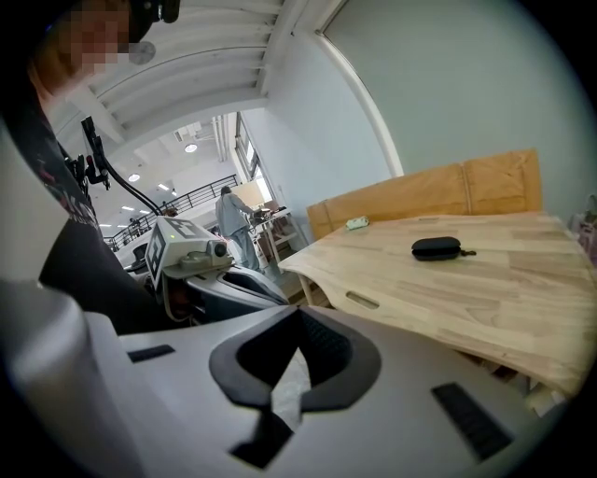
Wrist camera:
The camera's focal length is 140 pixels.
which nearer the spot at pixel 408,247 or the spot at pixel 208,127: The spot at pixel 408,247
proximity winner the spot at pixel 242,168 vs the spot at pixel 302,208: The spot at pixel 302,208
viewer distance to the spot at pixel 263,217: 180 cm
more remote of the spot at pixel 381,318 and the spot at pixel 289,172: The spot at pixel 289,172
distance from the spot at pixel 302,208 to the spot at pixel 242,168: 434 cm
